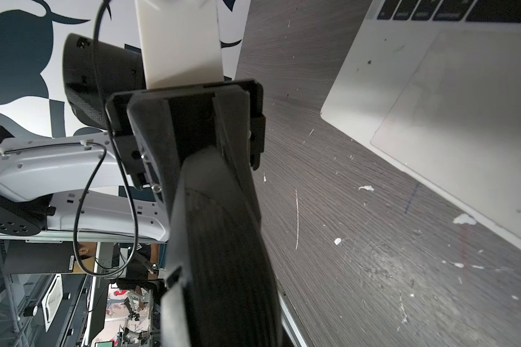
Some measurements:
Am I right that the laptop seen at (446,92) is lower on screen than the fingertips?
No

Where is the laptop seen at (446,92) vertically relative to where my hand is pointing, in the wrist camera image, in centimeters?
Up by 8.1 cm

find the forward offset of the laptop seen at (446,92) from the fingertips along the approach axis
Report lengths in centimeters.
11.1 cm

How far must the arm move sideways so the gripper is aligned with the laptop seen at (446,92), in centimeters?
Right by 15.0 cm

